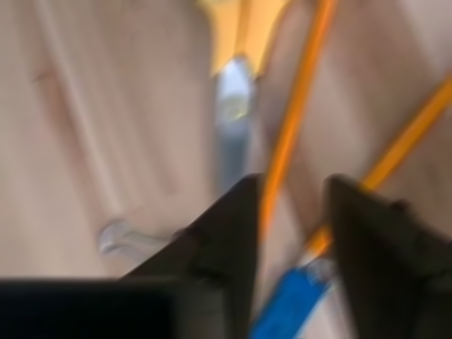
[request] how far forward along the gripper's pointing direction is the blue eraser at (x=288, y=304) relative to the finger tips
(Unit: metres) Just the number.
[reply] 0.049
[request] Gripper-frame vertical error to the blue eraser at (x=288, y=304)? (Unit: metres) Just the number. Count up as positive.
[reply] -0.086
